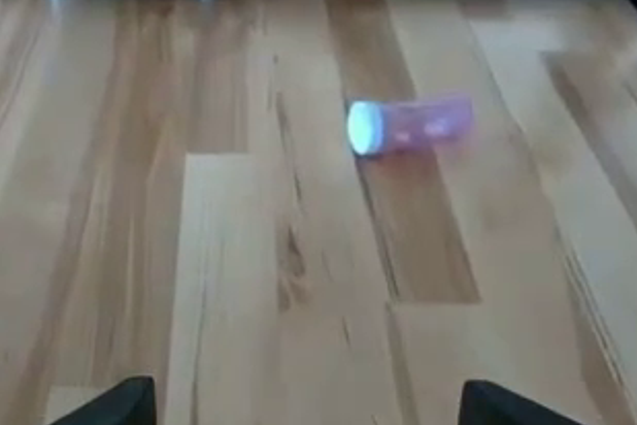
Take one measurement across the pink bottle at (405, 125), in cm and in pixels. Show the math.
Actual size: about 6.9 cm
Edge pixels: (347, 129), (472, 122)
Apparent size = sqrt((472 - 347)^2 + (129 - 122)^2) = 125 px
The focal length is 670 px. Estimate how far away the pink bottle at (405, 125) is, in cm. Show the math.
Depth = focal length * actual size / apparent size = 670 * 6.9 / 125 = 37.0 cm
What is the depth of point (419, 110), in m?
0.345
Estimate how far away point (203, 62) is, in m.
0.407
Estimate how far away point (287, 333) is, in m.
0.272
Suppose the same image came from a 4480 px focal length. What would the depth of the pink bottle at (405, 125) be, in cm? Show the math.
Depth = focal length * actual size / apparent size = 4480 * 6.9 / 125 = 247.3 cm
